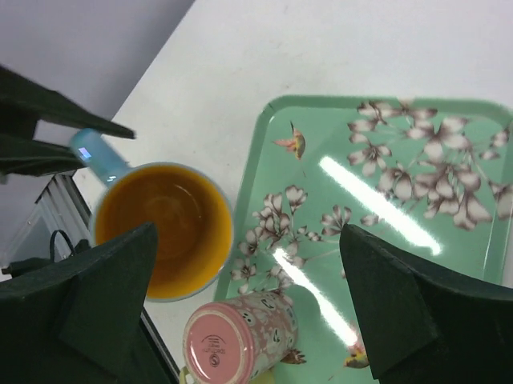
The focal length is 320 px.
Moving straight along its axis, the tool tip reaches the level of the green tray located at (x=412, y=171) after 16.6 cm.
Right now, the pink ghost mug located at (x=237, y=336) is 18.8 cm from the gripper tips.
For alignment with the green tray located at (x=412, y=171), the direction of travel is right.
